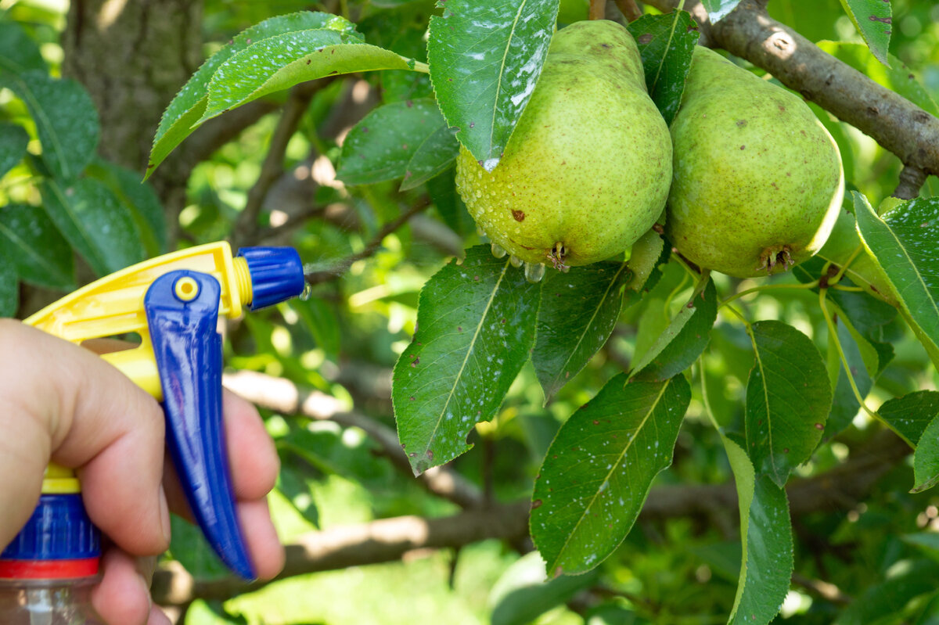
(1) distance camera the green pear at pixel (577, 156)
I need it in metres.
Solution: 0.349 m.
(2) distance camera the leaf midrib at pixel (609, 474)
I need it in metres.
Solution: 0.422 m.
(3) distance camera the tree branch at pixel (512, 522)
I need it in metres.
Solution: 0.716 m.
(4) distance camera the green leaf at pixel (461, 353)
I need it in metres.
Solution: 0.399 m.
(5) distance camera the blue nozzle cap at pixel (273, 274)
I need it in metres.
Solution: 0.371 m.
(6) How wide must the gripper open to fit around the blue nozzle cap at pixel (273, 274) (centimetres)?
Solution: 1.8 cm, roughly.
